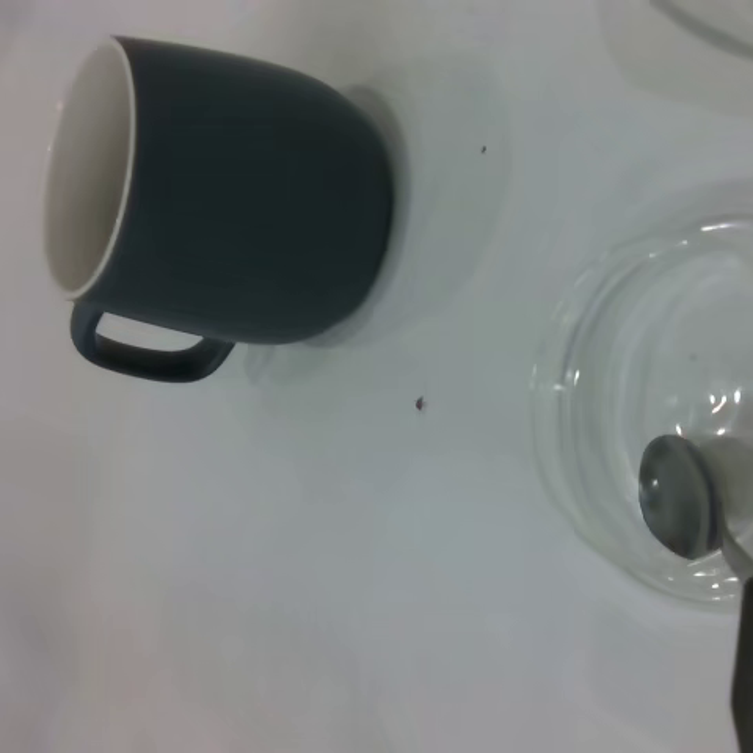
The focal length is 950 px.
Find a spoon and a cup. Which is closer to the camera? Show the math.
Spoon: at (681, 494), depth ≈ 20.5 cm
Cup: at (220, 189), depth ≈ 27.8 cm
Comparison: 20.5 < 27.8
Answer: spoon
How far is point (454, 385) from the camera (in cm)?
29.6
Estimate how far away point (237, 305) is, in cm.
30.2
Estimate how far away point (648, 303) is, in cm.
24.0
